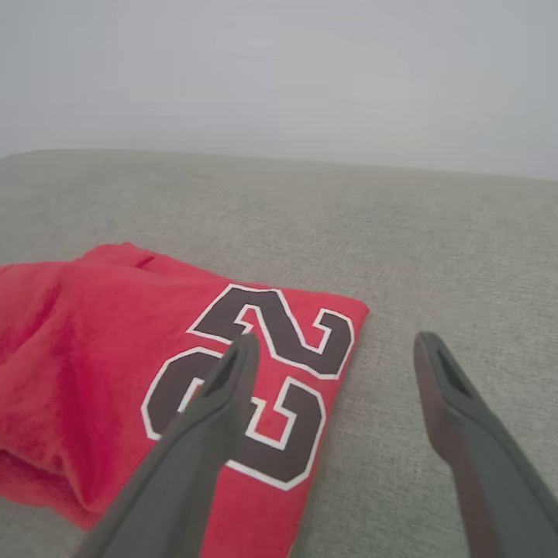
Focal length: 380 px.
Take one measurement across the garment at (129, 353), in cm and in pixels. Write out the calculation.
True size: about 16.6 cm
Edge pixels: (87, 528), (154, 253)
Size in pixels = sqrt((154 - 87)^2 + (528 - 253)^2) = 283 px
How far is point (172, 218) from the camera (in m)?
0.350
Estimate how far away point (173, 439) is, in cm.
7.1
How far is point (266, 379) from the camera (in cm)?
17.6
